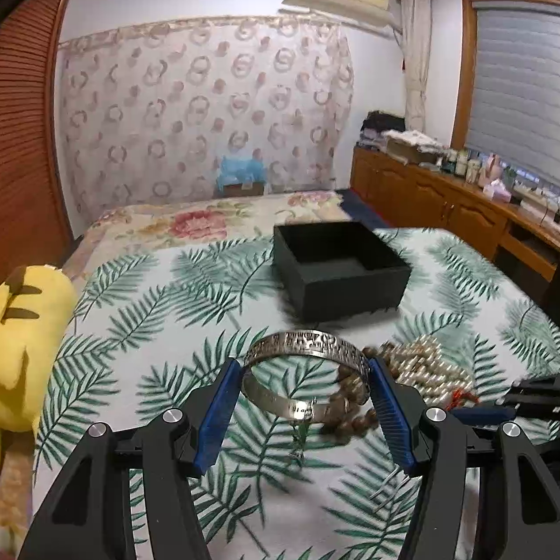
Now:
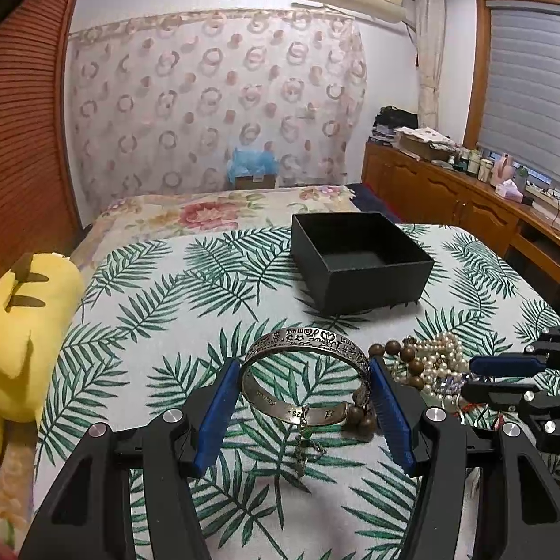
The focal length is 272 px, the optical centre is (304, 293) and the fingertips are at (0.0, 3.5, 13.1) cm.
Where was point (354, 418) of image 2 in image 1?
[331, 422]
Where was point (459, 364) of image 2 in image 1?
[438, 367]
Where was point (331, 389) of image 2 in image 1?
[310, 394]
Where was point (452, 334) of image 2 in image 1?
[431, 338]
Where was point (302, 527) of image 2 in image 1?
[283, 526]
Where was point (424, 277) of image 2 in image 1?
[403, 283]
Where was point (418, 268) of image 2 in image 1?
[397, 274]
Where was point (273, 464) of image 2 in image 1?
[254, 466]
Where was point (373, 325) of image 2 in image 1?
[352, 331]
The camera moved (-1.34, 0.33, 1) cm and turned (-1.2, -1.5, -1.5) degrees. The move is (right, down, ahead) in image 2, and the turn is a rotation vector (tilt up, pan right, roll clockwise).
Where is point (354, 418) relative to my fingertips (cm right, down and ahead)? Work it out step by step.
In image 1: (331, 422)
Lens distortion: too large to triangulate
Estimated depth: about 17.7 cm
Right of the camera: about 3.5 cm
Down from the camera: about 8.9 cm
Offset = (right, down, depth) - fingertips = (3.5, 8.9, 17.7) - (0.0, 3.5, 13.1) = (3.5, 5.4, 4.6) cm
Between the fingers? no
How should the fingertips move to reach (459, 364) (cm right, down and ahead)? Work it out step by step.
In image 1: (438, 367)
Lens distortion: too large to triangulate
Estimated depth: about 22.1 cm
Right of the camera: about 14.6 cm
Down from the camera: about 6.7 cm
Offset = (right, down, depth) - fingertips = (14.6, 6.7, 22.1) - (0.0, 3.5, 13.1) = (14.6, 3.2, 9.0) cm
Between the fingers? no
